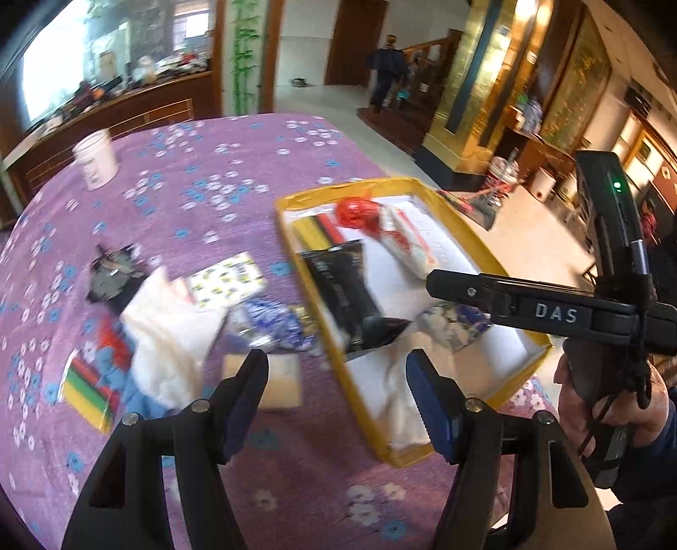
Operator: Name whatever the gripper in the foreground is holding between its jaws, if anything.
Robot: Nothing; its jaws are open and empty
Operator: Does the point at (136, 409) appear closer to the camera than the red-and-white packet at pixel (402, 241) in this picture? Answer yes or no.
Robot: Yes
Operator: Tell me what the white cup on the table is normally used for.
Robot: Holding drinks
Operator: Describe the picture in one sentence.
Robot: A hand-held gripper is over a table with a purple flowered cloth, where assorted packets and cloths lie both loose and in a yellow-rimmed tray, with a room and a person on the stairs behind.
